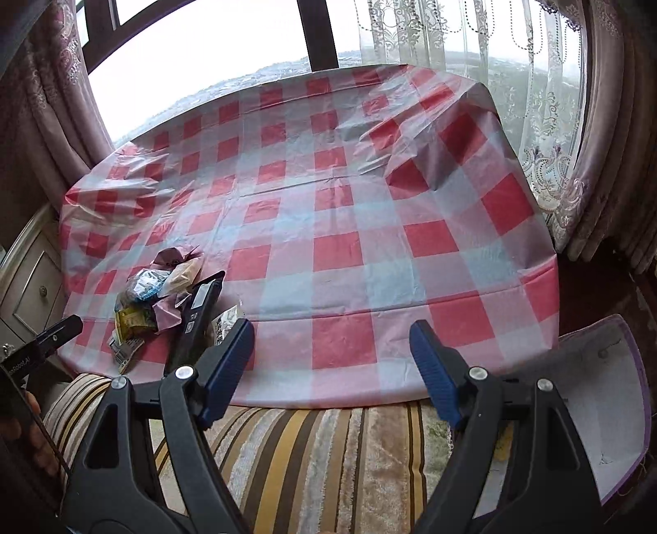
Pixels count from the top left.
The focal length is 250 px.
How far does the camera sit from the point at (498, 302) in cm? 21.0
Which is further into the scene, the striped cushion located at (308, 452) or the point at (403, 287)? point at (403, 287)
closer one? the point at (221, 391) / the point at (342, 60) point at (221, 391)
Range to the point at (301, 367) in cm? 20.5
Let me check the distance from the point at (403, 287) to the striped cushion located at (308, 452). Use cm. 17.5
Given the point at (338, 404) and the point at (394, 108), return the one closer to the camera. point at (338, 404)
